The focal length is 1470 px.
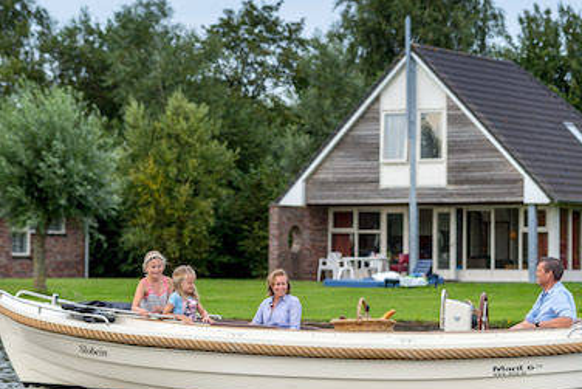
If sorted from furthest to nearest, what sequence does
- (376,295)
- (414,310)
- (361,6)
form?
(361,6)
(376,295)
(414,310)

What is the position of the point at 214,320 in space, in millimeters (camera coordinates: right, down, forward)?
(-948, 1552, 18245)

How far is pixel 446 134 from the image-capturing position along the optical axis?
42618 millimetres

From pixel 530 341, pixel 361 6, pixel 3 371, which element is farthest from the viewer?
pixel 361 6

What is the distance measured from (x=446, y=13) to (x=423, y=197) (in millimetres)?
22209

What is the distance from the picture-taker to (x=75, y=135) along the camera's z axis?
36.5m

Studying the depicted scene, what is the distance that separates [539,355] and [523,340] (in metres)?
0.26

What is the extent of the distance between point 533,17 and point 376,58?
688 cm

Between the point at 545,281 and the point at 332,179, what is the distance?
95.6 feet

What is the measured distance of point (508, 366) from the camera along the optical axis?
1567cm

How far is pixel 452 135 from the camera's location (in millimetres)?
42519

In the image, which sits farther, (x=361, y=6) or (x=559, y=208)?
(x=361, y=6)

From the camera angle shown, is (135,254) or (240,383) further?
(135,254)

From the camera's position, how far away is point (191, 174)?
49166 mm

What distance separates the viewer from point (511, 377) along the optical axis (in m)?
15.8

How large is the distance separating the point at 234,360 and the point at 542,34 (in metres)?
48.4

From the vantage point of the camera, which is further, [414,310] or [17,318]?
[414,310]

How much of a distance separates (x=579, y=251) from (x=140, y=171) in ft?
48.7

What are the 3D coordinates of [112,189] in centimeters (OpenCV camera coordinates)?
(-449, -11, 3720)

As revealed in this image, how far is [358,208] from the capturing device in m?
46.2

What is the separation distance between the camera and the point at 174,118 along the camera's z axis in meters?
50.1

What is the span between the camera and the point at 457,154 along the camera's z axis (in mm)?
42439

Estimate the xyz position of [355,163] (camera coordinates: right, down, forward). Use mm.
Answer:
(1943, -936, 44600)
